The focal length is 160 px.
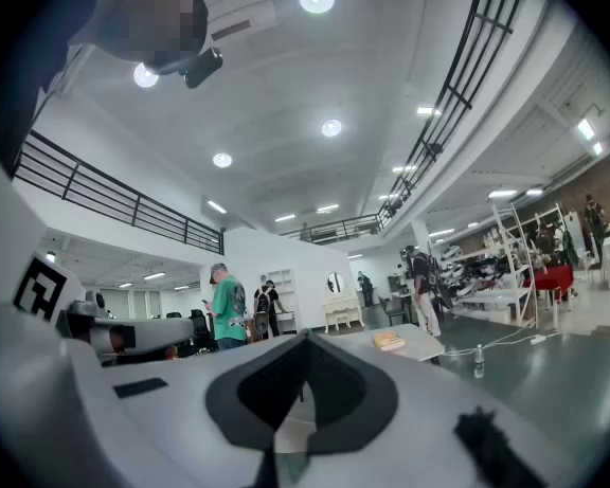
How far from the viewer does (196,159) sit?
4.10 metres

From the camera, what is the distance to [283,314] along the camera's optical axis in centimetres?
381.6

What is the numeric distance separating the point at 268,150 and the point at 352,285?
15.775 feet

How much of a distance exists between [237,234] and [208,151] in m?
2.73

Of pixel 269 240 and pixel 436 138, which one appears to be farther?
pixel 269 240

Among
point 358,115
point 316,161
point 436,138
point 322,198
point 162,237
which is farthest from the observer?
point 322,198

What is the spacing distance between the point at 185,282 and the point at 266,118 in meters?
6.24

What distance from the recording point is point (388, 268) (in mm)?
5634

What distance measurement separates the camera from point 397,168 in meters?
5.27

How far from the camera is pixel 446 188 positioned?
7.090 ft

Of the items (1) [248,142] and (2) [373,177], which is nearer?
(1) [248,142]

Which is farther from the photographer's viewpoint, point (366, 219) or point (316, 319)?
point (366, 219)

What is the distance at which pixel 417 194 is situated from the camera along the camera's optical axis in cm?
294.9

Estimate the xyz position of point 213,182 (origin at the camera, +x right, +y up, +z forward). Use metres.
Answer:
(-3.262, 2.225, 5.103)

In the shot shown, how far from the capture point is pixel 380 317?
395.5cm

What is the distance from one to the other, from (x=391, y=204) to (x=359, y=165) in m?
1.94

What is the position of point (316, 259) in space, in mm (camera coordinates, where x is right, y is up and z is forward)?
(321, -458, 4541)

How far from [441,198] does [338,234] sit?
158.57 inches

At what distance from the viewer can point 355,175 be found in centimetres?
603.6

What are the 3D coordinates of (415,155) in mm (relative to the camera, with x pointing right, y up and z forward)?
(2766, 2297, 3268)

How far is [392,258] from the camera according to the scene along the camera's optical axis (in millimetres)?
5685

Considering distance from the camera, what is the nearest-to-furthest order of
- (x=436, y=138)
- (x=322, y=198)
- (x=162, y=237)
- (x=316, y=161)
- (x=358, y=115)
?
(x=436, y=138)
(x=162, y=237)
(x=358, y=115)
(x=316, y=161)
(x=322, y=198)

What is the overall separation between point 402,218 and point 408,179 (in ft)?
3.79
